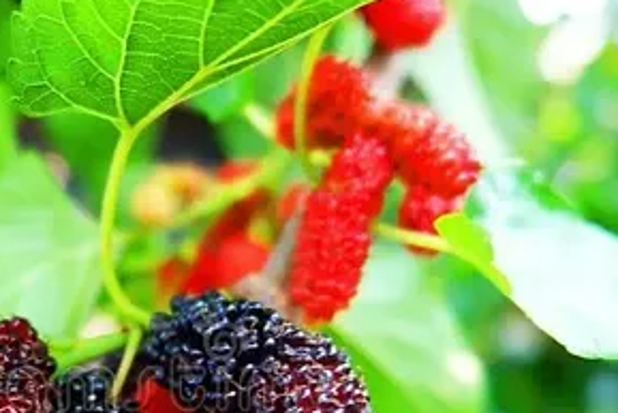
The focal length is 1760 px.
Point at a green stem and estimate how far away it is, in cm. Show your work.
Position in the image: (112, 232)
Opposite edges: (122, 131), (122, 319)
Span in the image = 319 - 131 = 188 px
Real span ≈ 2.2 cm
Distance from the camera = focal length * real span / span in the image = 1760 * 2.2 / 188 = 20.6 cm
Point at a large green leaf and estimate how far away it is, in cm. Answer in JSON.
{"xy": [593, 283], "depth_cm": 19.5}
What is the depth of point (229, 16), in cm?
17.1
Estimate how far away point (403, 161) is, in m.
0.211
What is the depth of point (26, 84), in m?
0.181
